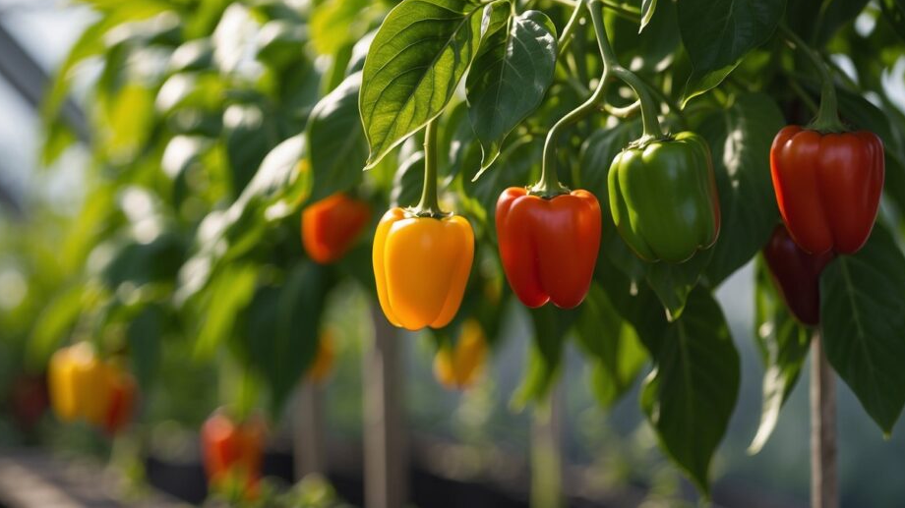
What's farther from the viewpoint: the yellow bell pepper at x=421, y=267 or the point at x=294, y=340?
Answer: That's the point at x=294, y=340.
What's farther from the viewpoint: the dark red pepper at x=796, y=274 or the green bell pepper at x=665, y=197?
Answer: That's the dark red pepper.
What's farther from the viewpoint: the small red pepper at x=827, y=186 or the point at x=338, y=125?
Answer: That's the point at x=338, y=125.
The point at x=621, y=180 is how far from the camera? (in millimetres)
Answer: The point at x=621, y=180 sits about 1043 mm away.
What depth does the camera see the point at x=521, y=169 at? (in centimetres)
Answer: The point at x=521, y=169 sits about 121.3 cm away.
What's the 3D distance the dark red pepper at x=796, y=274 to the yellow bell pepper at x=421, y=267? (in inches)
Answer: About 11.3 in.
